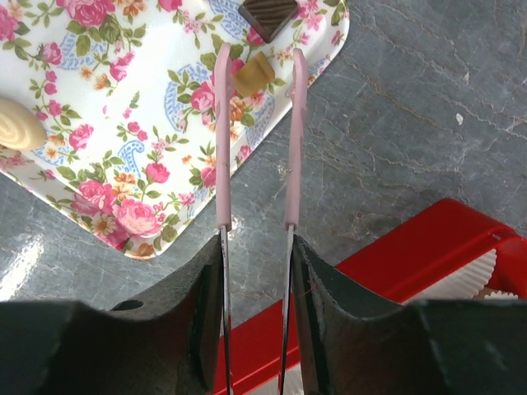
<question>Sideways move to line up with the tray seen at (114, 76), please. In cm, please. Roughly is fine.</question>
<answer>left: 9</answer>
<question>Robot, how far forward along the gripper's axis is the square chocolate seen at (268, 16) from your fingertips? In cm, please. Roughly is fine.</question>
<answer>11</answer>
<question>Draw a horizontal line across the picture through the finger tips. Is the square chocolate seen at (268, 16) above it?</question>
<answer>yes</answer>
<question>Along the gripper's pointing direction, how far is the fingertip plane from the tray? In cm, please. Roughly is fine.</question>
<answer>10</answer>
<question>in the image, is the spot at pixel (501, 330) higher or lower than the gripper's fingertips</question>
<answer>lower</answer>
